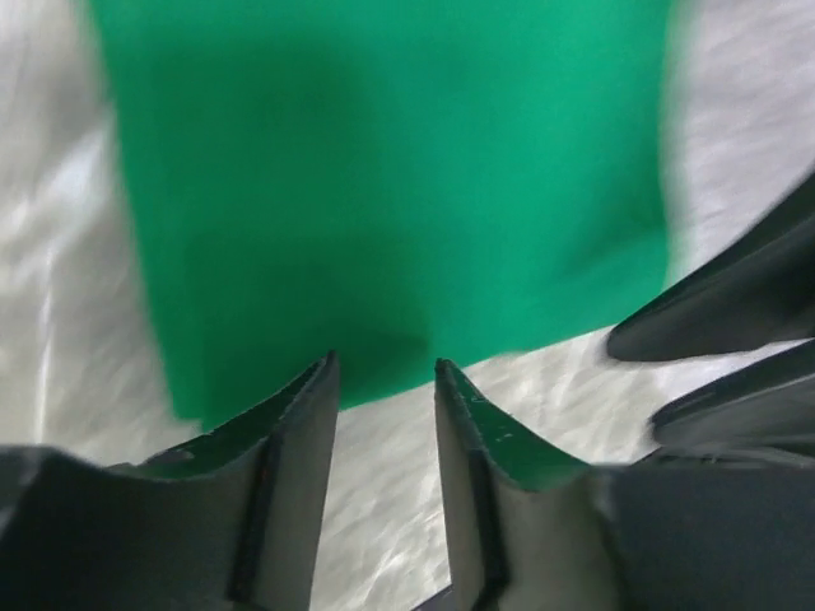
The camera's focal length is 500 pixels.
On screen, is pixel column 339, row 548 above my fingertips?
no

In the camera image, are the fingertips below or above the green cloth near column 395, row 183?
below

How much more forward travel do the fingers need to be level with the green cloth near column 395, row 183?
7.0 centimeters

